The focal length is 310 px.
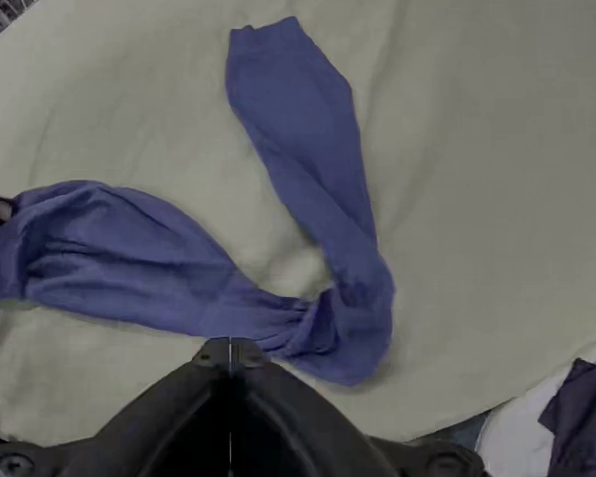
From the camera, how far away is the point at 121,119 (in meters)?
0.29

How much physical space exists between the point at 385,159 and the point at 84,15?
0.72 metres

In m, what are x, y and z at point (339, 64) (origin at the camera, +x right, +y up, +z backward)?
(0.046, 0.160, -0.264)

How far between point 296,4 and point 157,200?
0.29m

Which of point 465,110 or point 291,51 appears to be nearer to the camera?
point 465,110

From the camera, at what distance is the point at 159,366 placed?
214mm

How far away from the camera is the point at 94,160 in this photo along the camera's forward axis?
280 mm

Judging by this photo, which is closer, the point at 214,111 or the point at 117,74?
the point at 214,111

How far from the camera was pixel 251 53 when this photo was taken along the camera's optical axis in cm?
28.5

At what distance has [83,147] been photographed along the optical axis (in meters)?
0.29

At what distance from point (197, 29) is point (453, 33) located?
0.31m

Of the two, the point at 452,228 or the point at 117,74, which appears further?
the point at 117,74

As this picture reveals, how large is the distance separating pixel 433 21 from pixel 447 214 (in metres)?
0.22

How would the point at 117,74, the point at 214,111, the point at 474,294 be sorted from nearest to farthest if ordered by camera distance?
1. the point at 474,294
2. the point at 214,111
3. the point at 117,74

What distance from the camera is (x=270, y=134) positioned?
0.827ft

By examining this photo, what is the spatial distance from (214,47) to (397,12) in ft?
0.70

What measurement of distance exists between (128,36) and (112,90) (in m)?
0.13

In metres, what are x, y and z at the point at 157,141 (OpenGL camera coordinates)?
(-0.136, 0.094, -0.271)

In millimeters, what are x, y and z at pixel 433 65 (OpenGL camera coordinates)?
(135, 153, -247)

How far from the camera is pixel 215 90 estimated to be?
0.28 m

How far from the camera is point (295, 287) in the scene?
217 millimetres

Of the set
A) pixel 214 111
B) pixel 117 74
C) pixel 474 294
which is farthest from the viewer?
pixel 117 74

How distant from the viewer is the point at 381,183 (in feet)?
0.74
